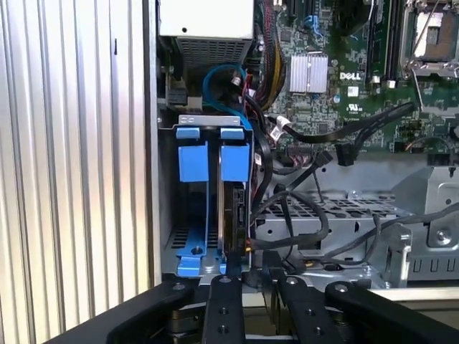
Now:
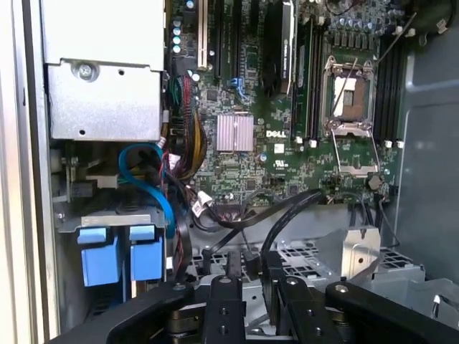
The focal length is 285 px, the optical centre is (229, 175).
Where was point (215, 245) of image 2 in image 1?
[287, 186]
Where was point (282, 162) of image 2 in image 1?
[355, 106]
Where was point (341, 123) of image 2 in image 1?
[424, 64]
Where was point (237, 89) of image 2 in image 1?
[311, 28]
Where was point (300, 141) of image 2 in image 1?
[377, 81]
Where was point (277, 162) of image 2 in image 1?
[350, 106]
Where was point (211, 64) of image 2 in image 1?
[285, 5]
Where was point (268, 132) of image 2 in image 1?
[342, 74]
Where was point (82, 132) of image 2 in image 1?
[184, 29]
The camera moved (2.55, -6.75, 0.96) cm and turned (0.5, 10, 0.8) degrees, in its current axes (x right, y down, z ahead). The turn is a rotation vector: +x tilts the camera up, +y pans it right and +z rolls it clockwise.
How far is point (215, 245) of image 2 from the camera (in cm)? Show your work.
Same point in image 1: (287, 186)
Lens distortion: small
Corrected for the turn = (287, 186) rotated by (-0.5, -10, -0.8) degrees = (237, 188)
Parallax in y = 188 - 245 = -57 px
Pixels from centre = 188 - 175 = 13 px
Depth = (focal length * move down - pixels from centre * move ahead) / parallax = (285 * (-6.75) - 13 * 0.96) / (-57) = (-1923.75 - 12.48) / (-57) = -1936.23 / (-57) = 34.0 cm
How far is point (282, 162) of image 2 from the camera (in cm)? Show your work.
Same point in image 1: (355, 106)
Lens distortion: small
Corrected for the turn = (355, 106) rotated by (-0.5, -10, -0.8) degrees = (298, 111)
Parallax in y = 111 - 162 = -51 px
Pixels from centre = 111 - 175 = -64 px
Depth = (focal length * move down - pixels from centre * move ahead) / parallax = (285 * (-6.75) - (-64) * 0.96) / (-51) = (-1923.75 - (-61.44)) / (-51) = -1862.31 / (-51) = 36.5 cm
